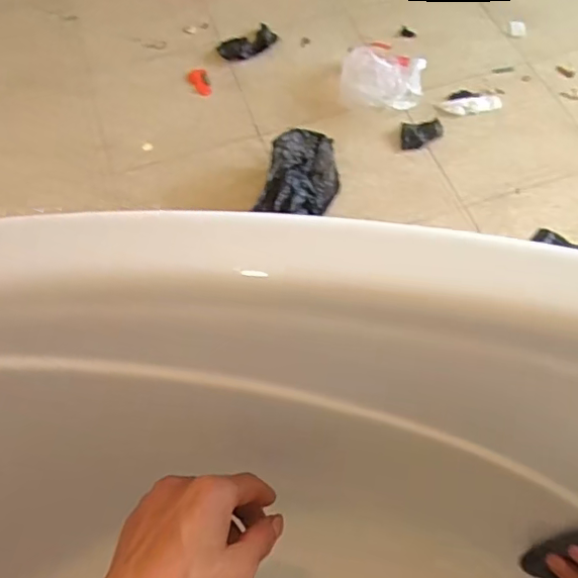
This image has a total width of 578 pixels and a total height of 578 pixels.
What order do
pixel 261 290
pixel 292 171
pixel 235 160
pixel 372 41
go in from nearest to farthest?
pixel 261 290 → pixel 292 171 → pixel 235 160 → pixel 372 41

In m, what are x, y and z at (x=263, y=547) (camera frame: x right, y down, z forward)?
(-0.016, 0.163, 0.364)

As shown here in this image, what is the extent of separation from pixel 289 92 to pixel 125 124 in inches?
13.20

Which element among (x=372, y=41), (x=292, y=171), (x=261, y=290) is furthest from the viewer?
(x=372, y=41)

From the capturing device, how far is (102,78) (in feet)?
3.950

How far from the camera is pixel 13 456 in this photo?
0.717m

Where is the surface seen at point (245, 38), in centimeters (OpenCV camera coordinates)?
(-9.6, -54.8, 126.3)

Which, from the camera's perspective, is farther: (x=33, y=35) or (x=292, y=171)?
(x=33, y=35)

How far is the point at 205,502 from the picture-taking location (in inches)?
13.42

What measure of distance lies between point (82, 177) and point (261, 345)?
0.657 metres

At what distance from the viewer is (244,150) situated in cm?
111.9

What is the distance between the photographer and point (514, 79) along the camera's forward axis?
1.191m

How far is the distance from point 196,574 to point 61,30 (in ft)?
4.254

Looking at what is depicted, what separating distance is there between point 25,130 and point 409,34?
83.6 cm

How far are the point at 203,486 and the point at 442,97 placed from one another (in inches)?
40.61

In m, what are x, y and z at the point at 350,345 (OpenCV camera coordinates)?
(0.062, 0.057, 0.581)

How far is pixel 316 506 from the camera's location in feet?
2.209

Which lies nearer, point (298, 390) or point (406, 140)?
point (298, 390)

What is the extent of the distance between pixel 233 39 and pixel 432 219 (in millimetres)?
621

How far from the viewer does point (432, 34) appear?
1252 millimetres

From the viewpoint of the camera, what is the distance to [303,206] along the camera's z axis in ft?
3.146

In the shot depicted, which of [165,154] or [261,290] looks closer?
[261,290]

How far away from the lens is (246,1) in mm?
1352
